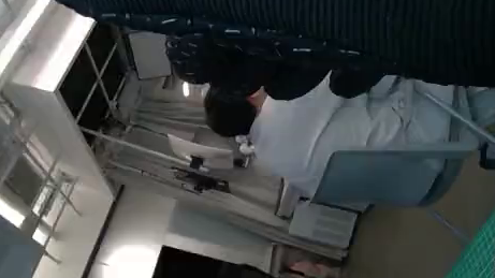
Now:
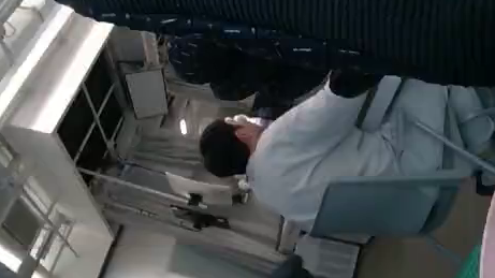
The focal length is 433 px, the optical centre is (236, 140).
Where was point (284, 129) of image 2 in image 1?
hidden
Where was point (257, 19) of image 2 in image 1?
on the gripper
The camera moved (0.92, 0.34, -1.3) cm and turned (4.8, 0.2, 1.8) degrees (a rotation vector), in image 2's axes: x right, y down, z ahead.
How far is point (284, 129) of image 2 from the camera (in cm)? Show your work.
Match in image 1: hidden, so can't triangulate
Depth ≈ 111.0 cm
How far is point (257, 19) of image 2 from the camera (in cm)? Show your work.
Match in image 1: it moves with the camera, so can't triangulate
Depth ≈ 7.7 cm
